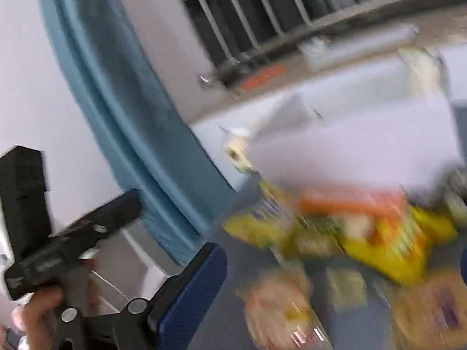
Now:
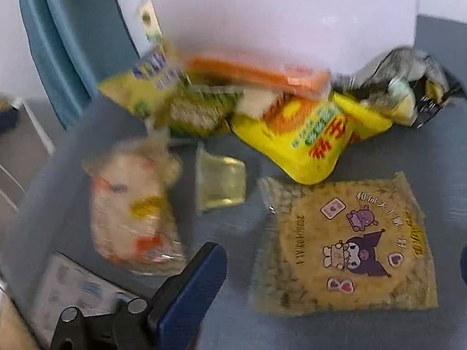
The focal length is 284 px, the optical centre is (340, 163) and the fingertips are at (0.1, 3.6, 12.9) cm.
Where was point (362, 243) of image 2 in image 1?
[447, 313]
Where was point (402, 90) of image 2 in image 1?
[458, 206]
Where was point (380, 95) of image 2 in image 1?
[444, 210]
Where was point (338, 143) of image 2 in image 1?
[422, 249]
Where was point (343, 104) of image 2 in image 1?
[419, 218]
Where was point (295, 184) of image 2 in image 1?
[399, 284]
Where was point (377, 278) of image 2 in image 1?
[458, 332]
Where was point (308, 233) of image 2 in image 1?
[413, 314]
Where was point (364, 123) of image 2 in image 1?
[437, 233]
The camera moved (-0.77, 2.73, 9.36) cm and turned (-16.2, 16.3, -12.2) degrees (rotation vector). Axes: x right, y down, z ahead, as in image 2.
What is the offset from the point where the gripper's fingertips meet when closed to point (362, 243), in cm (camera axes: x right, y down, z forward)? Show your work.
Match in image 1: (447, 313)
Lens distortion: too large to triangulate
Depth by eye ~ 14.6 cm
Right of the camera = (x - centre x) * depth / focal length = (362 - 340) * 14.6 / 284 = 1.1 cm
Down from the camera = (y - centre y) * depth / focal length = (243 - 163) * 14.6 / 284 = 4.1 cm
Offset = (right, down, depth) - fingertips = (1.1, 4.1, 14.6) - (0.1, 3.6, 12.9) = (1.0, 0.5, 1.7) cm
Between the fingers? maybe
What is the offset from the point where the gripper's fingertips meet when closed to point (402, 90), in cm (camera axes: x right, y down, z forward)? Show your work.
Match in image 1: (458, 206)
Lens distortion: too large to triangulate
Depth by eye ~ 17.9 cm
Right of the camera ~ 4.0 cm
Down from the camera ~ -4.8 cm
Offset = (right, down, depth) - fingertips = (4.0, -4.8, 17.9) - (0.1, 3.6, 12.9) = (3.9, -8.4, 5.0) cm
Between the fingers? no
